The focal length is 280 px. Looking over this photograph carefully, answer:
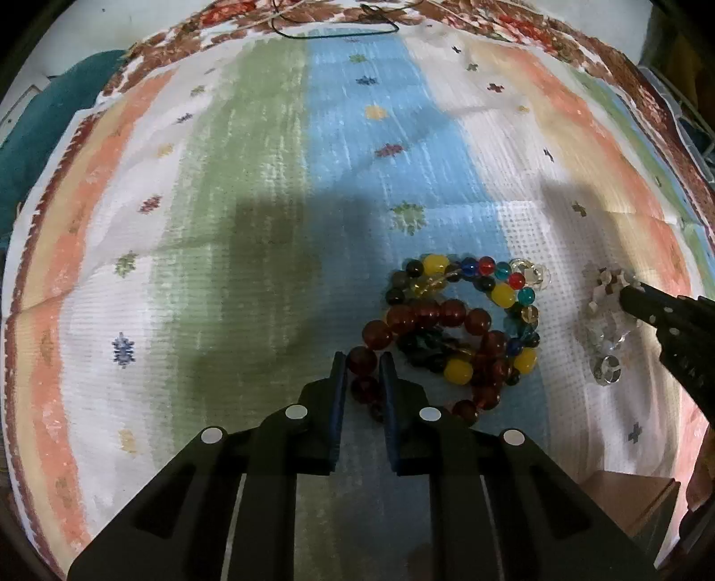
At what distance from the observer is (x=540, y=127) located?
0.189m

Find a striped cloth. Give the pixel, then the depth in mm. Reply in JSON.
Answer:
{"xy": [267, 223], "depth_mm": 151}

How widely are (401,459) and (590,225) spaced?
209 millimetres

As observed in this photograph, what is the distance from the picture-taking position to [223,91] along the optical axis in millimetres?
206

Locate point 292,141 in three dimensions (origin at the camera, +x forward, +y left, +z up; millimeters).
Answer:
(174, 51, 113)

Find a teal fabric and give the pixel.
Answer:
[41,133]

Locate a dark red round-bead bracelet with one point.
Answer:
[424,314]

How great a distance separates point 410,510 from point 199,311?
15.0 cm

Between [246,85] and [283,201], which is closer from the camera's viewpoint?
[283,201]

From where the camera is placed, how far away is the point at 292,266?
14.2 centimetres

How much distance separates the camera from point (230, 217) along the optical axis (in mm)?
152

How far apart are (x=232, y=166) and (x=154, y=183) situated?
78 millimetres

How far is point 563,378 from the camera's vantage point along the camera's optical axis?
0.393 ft

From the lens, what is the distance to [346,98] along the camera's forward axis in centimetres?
19.4

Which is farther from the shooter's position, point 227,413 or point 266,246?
point 266,246

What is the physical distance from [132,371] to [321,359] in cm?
11.9

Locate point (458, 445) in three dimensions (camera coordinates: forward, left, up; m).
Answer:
(0.063, -0.026, -0.040)

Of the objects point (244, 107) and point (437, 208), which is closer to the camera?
point (437, 208)

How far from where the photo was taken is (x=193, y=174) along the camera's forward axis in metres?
0.165

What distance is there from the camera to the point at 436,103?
0.194 m
